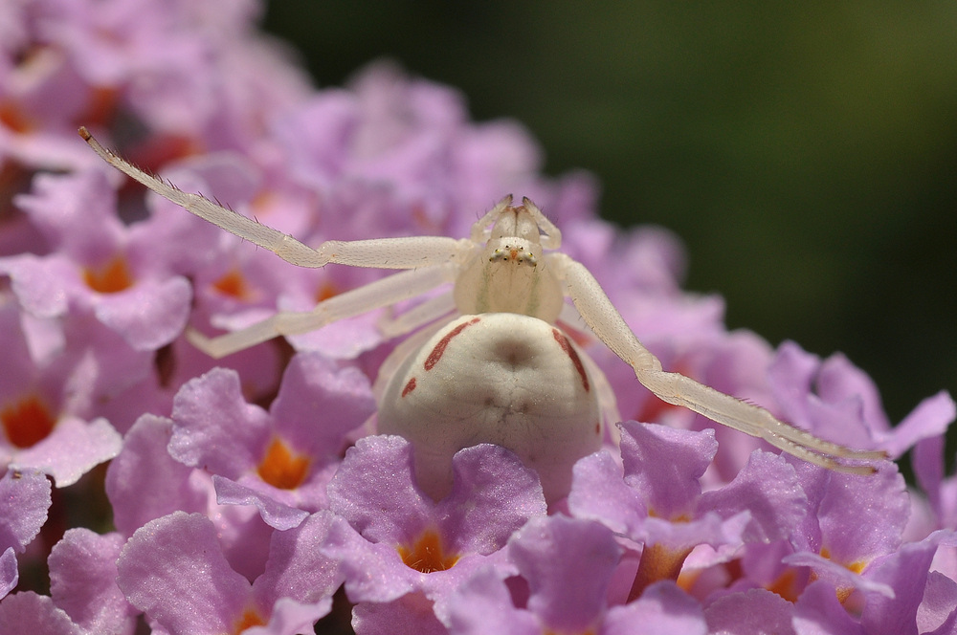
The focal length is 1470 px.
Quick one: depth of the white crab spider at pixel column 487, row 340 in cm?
approximately 4.4cm

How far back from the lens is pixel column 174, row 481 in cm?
approximately 4.4cm

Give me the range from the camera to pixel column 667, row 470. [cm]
approximately 4.2cm

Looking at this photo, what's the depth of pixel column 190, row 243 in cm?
approximately 5.0cm

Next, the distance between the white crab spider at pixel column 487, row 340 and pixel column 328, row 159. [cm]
approximately 2.0cm

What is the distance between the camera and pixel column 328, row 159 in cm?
approximately 6.1cm

